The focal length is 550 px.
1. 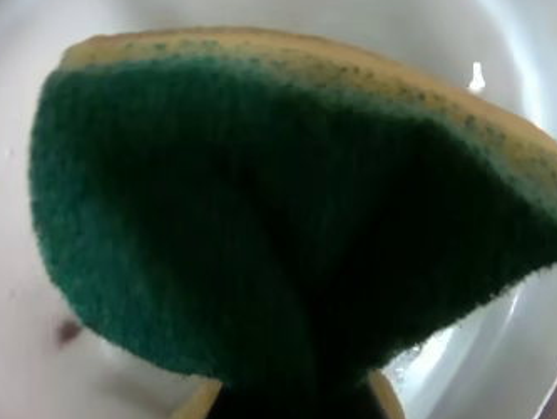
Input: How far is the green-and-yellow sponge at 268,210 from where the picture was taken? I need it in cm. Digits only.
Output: 7.5
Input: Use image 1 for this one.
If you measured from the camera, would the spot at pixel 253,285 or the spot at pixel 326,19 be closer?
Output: spot at pixel 253,285
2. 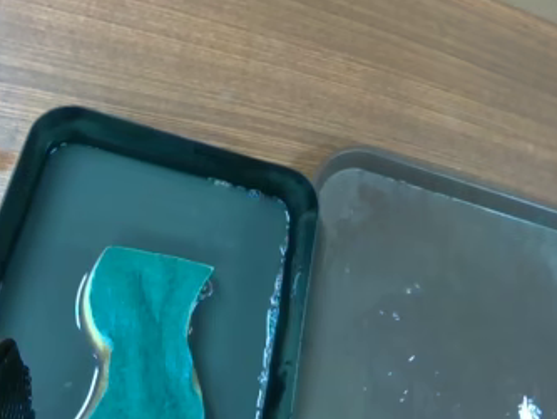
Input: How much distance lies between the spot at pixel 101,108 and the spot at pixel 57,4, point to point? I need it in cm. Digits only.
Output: 9.1
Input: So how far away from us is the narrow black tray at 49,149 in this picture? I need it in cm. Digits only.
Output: 35.4
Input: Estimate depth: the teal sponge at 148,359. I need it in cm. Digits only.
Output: 31.3
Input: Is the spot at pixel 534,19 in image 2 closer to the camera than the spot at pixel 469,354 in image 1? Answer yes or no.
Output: no
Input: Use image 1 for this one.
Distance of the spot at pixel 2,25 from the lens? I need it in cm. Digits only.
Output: 9.8
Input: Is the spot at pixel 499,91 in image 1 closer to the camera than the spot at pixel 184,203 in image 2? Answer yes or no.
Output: yes
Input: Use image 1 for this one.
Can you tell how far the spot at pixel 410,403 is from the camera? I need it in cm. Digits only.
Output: 16.1
